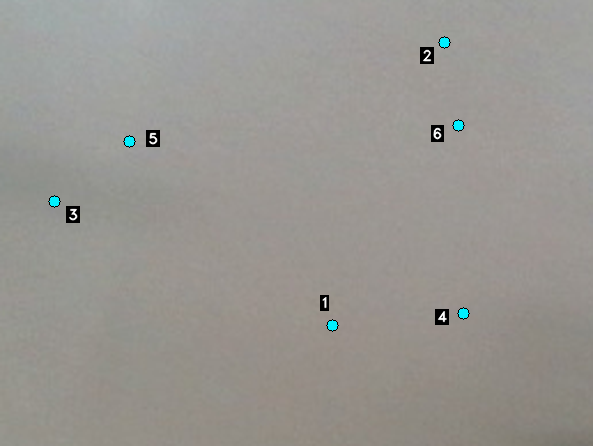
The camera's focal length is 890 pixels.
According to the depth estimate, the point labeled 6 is 50.2 centimetres from the camera.
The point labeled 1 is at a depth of 53.7 centimetres.
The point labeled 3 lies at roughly 54.8 centimetres from the camera.
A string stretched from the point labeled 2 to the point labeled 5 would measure 19.2 centimetres.
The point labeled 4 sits 52.3 centimetres from the camera.
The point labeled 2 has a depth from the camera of 49.4 centimetres.
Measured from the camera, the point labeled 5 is 53.3 centimetres away.
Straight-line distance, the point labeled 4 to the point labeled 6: 11.2 centimetres.
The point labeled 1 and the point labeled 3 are 18.3 centimetres apart.
